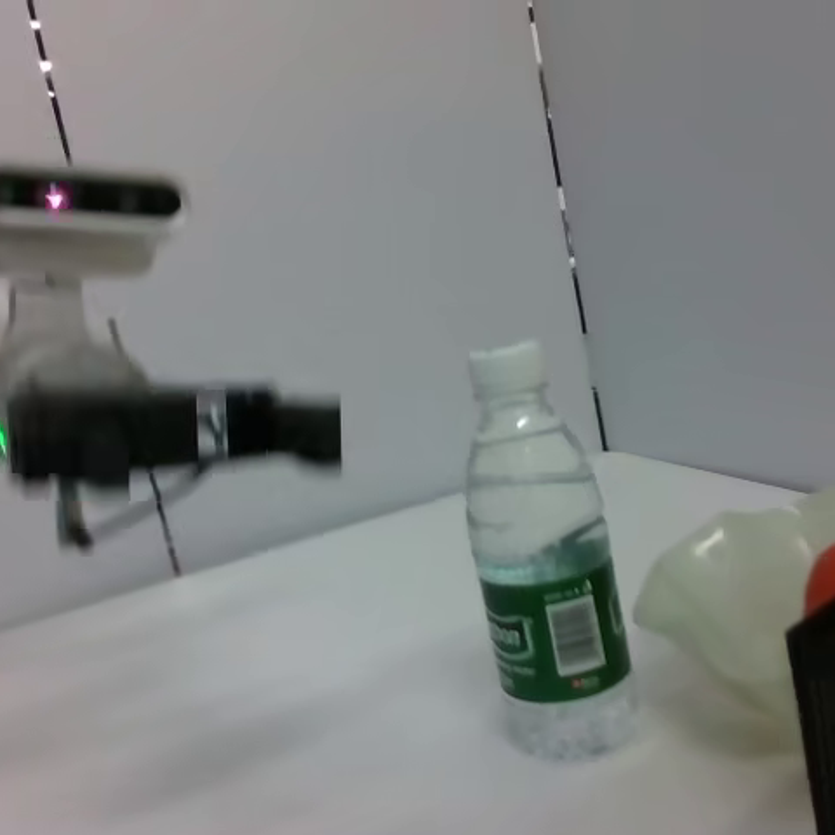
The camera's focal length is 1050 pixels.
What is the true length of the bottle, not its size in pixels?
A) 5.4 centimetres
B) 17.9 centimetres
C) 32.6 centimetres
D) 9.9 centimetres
B
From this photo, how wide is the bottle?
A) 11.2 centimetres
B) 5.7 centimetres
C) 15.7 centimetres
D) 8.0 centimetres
B
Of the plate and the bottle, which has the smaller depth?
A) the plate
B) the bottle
B
